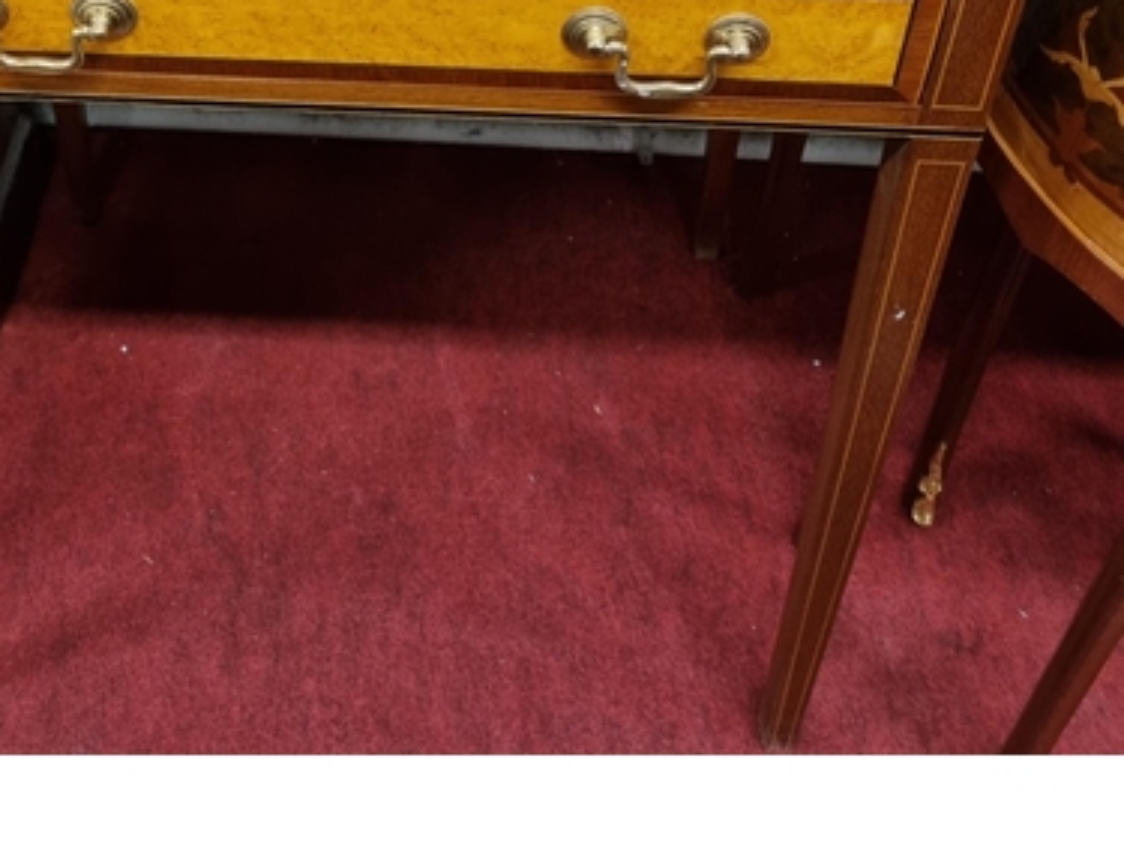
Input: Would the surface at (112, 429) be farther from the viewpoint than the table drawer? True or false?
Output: True.
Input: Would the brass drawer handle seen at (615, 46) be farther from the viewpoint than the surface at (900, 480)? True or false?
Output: False.
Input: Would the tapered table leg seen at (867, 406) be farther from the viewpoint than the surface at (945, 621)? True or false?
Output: False.
